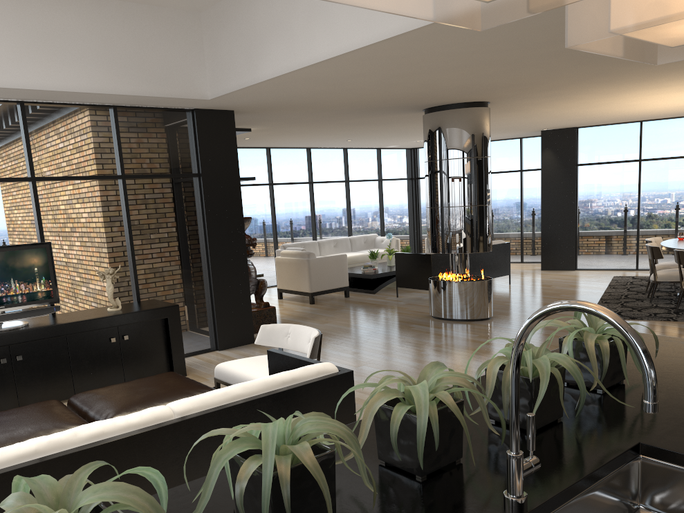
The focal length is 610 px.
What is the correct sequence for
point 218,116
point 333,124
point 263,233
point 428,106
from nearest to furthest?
1. point 218,116
2. point 428,106
3. point 333,124
4. point 263,233

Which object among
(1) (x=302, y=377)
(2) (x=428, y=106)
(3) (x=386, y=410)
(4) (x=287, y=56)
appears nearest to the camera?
(3) (x=386, y=410)

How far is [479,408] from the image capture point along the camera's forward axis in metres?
1.50

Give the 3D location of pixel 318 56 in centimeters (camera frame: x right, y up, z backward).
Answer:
(-18, 155, -493)

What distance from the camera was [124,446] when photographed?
99.1 inches

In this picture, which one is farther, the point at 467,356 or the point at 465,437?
the point at 467,356

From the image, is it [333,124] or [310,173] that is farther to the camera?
[310,173]

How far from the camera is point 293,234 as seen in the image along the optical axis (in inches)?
499

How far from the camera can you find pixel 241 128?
8856 mm

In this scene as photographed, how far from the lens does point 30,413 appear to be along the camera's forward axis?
12.3ft

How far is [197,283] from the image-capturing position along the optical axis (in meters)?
7.03

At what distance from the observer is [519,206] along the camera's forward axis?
1370 centimetres

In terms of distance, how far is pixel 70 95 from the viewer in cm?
571

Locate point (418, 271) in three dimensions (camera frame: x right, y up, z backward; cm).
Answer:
(122, -24, -969)

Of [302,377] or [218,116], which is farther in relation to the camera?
[218,116]

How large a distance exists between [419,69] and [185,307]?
11.8 ft

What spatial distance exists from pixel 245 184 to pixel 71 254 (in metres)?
5.93

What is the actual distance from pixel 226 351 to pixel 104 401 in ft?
10.4

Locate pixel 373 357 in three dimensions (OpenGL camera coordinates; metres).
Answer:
(0.34, -1.07, -6.42)

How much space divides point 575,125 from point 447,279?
204 inches

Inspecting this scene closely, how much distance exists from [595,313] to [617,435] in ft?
2.09

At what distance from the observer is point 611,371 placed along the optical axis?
180cm

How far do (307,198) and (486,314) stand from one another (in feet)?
19.5
